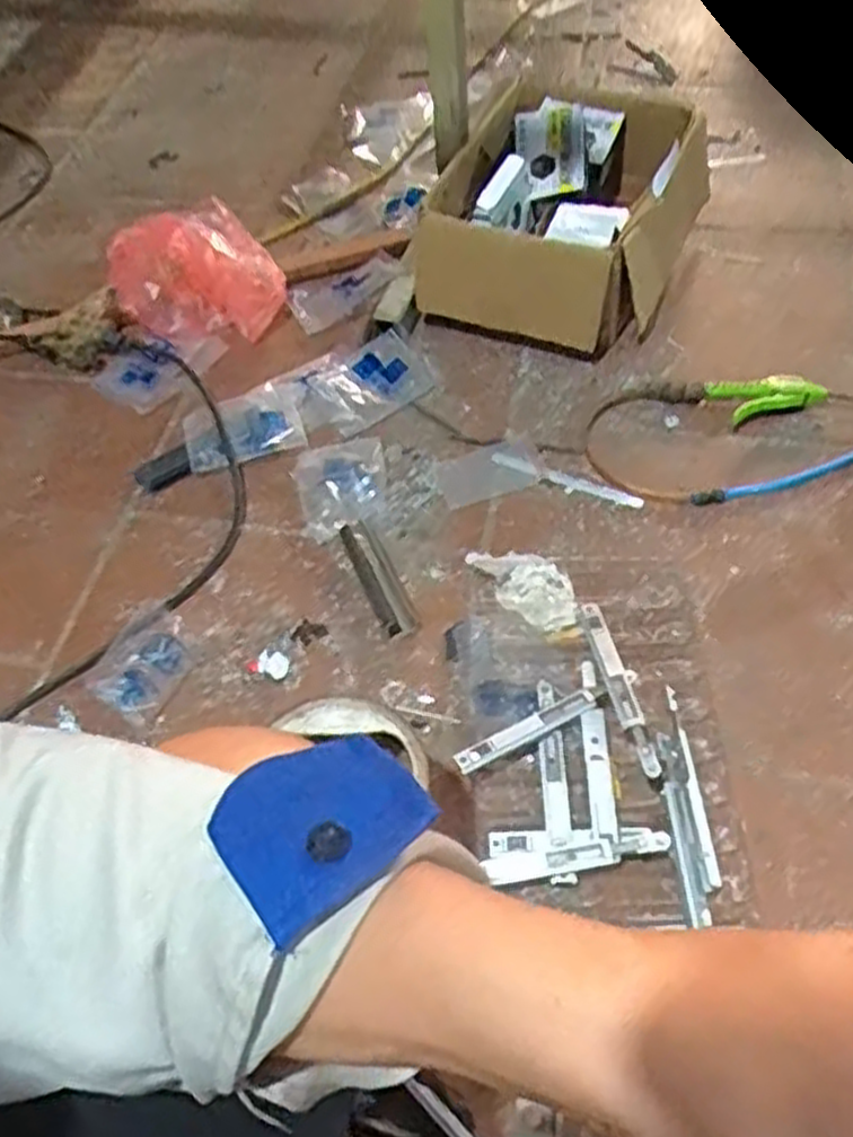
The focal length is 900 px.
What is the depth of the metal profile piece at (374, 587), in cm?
92.1
